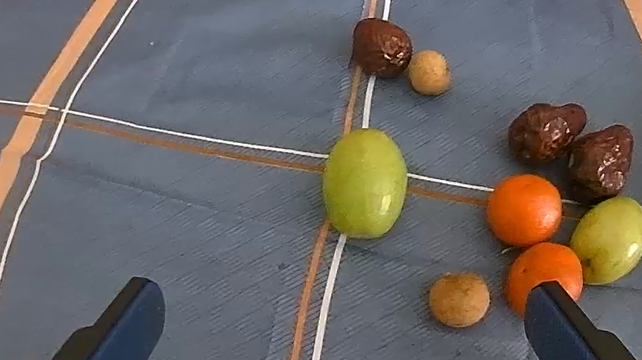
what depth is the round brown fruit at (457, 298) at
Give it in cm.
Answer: 17.2
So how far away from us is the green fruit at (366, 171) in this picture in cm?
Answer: 19.0
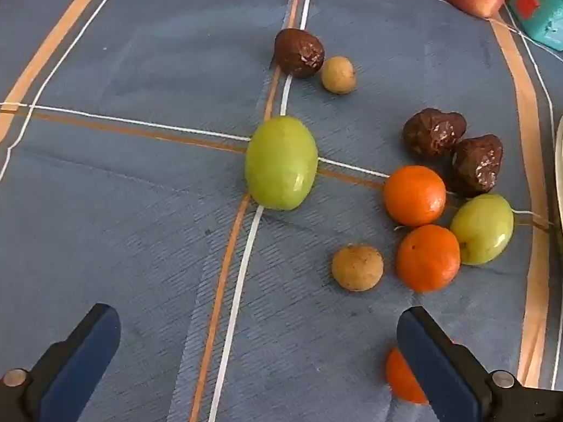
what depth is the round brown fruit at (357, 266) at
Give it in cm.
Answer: 15.8
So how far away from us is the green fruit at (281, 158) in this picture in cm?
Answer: 16.5
